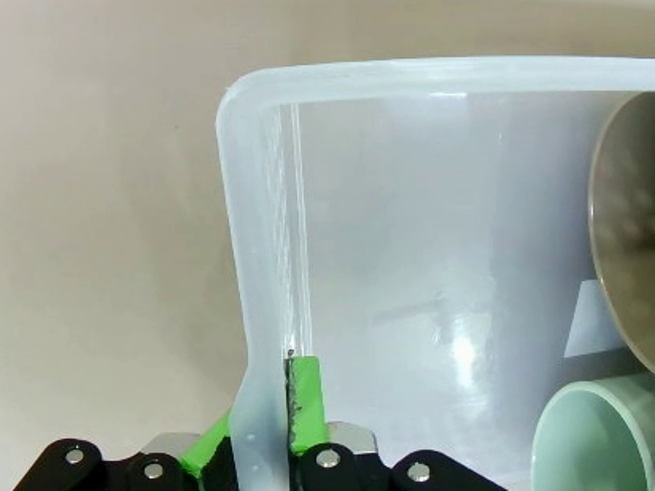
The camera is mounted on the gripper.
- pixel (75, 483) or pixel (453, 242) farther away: pixel (453, 242)
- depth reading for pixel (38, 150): 0.193 m
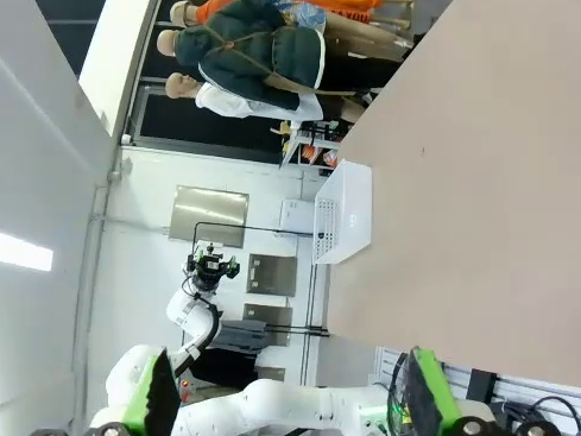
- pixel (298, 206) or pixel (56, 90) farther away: pixel (298, 206)
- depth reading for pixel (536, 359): 0.397 m
